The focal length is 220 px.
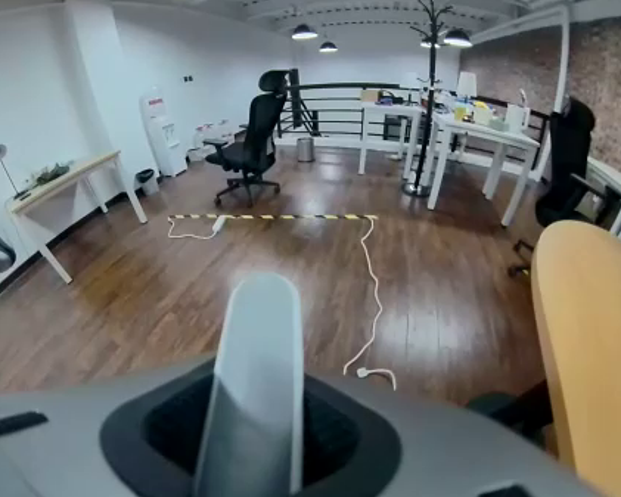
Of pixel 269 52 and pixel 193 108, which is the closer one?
pixel 193 108

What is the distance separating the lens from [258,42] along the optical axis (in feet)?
12.605

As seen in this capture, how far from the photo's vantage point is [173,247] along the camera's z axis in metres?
1.465

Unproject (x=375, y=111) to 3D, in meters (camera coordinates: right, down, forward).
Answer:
(0.678, -1.307, 1.977)

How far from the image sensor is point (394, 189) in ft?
6.969

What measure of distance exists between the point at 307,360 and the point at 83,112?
3.179 m

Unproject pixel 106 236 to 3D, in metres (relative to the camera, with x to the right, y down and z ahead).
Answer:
(-1.914, -0.102, 1.553)

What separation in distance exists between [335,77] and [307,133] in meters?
3.070

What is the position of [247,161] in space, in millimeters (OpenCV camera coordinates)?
(-484, -697, 1635)

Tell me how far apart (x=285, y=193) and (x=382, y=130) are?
2.179m

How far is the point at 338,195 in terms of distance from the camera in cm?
202.8

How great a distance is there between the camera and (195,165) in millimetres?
2812

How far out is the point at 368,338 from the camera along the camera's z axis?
1020 mm

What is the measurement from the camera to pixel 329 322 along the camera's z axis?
3.541ft

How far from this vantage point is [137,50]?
1.678m

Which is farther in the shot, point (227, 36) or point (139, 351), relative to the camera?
point (227, 36)

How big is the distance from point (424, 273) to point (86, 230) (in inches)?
121.92

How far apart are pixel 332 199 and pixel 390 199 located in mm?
518

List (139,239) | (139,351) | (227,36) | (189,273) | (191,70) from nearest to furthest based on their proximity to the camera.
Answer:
(139,351) → (189,273) → (139,239) → (191,70) → (227,36)

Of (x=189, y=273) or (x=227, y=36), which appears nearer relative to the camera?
(x=189, y=273)

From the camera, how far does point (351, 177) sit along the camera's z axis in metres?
2.321

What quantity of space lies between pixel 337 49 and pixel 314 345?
257.13 inches

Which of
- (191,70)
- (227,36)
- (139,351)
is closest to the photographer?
(139,351)
